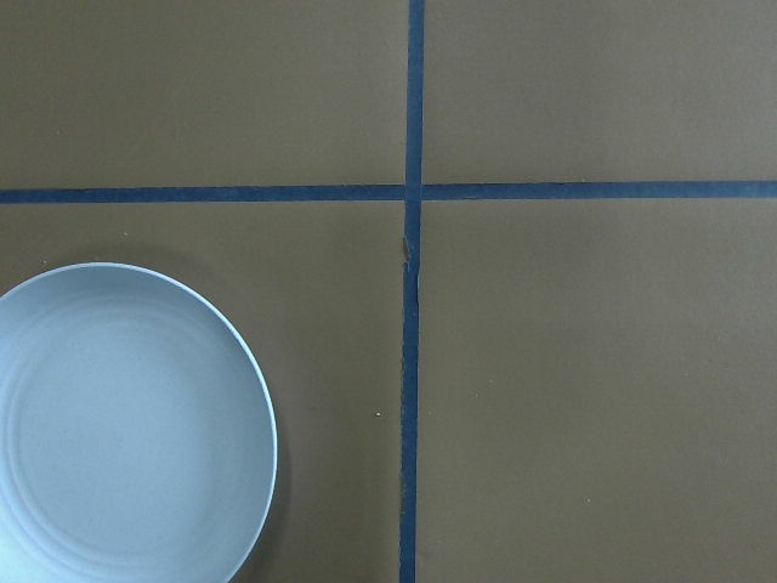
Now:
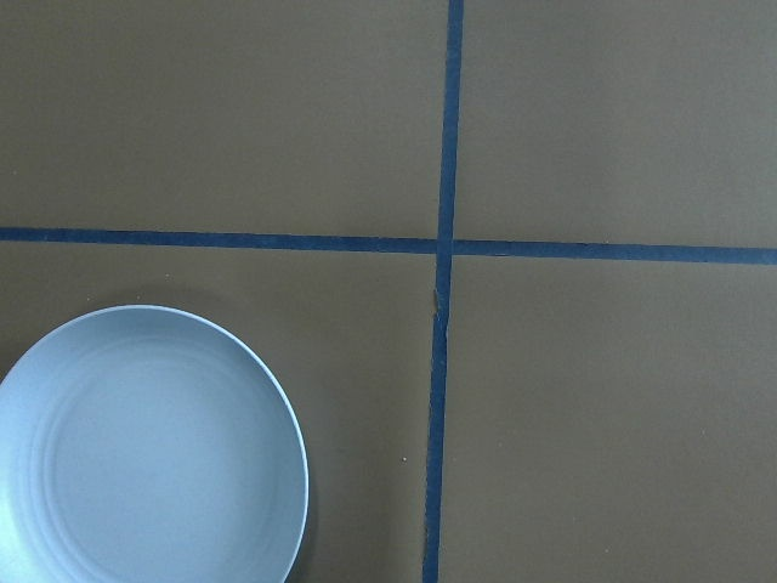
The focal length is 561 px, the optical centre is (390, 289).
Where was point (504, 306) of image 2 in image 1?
[477, 252]
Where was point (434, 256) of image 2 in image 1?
[402, 203]
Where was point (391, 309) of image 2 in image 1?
[359, 259]
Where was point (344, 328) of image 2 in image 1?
[311, 281]
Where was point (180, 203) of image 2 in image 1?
[136, 157]
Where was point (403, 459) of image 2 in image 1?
[377, 414]
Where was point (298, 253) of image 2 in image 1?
[260, 205]
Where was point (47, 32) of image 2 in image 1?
out of view
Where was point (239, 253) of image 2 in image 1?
[200, 207]
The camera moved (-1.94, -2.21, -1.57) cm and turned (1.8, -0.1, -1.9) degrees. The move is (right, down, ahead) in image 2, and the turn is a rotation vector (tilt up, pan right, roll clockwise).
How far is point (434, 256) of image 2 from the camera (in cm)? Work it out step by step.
In image 1: (402, 203)
Lens distortion: small
Corrected for the turn = (402, 203) rotated by (-1.8, 0.1, 1.9) degrees = (405, 221)
Parallax in y = 221 - 256 = -35 px
Pixels from centre = 221 - 289 = -68 px
Depth = (focal length * move down - pixels from centre * move ahead) / parallax = (561 * (-2.21) - (-68) * (-1.57)) / (-35) = (-1239.81 - 106.76) / (-35) = -1346.57 / (-35) = 38.5 cm
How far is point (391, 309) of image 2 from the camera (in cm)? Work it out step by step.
In image 1: (359, 259)
Lens distortion: small
Corrected for the turn = (359, 259) rotated by (-1.8, 0.1, 1.9) degrees = (361, 276)
Parallax in y = 276 - 309 = -33 px
Pixels from centre = 276 - 289 = -13 px
Depth = (focal length * move down - pixels from centre * move ahead) / parallax = (561 * (-2.21) - (-13) * (-1.57)) / (-33) = (-1239.81 - 20.41) / (-33) = -1260.22 / (-33) = 38.2 cm
